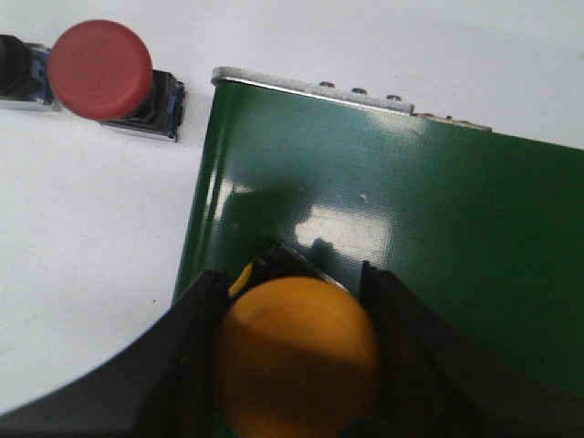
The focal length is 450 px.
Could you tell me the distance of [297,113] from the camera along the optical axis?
0.17 metres

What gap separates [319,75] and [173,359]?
0.20m

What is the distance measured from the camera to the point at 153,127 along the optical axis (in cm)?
20.7

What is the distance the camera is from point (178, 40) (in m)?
0.24

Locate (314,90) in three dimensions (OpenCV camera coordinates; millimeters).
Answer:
(8, -42, 175)

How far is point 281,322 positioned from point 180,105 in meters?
0.16

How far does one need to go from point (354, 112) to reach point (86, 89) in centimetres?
10.1

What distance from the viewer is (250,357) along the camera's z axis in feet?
0.33

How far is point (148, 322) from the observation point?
238 millimetres

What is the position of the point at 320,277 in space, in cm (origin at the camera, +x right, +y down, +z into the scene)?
(1.0, 2.8, 16.1)

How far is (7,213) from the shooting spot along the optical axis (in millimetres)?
237

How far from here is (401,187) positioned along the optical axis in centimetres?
17.7

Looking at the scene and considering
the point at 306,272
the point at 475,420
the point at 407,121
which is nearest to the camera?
the point at 475,420

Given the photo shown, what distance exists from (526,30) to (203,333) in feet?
0.82

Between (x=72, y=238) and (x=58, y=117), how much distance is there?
65 millimetres

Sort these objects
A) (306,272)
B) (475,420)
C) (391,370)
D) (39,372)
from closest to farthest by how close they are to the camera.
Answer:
(475,420) < (391,370) < (306,272) < (39,372)

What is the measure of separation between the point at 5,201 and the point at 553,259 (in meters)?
0.26

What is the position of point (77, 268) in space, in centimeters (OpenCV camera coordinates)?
(-11.4, 3.7, 23.7)

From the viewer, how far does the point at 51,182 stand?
9.38 inches

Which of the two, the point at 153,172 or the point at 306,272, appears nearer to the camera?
the point at 306,272

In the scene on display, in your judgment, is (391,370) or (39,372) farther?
(39,372)

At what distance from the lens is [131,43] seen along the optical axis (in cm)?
16.8

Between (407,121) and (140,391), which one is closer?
(140,391)
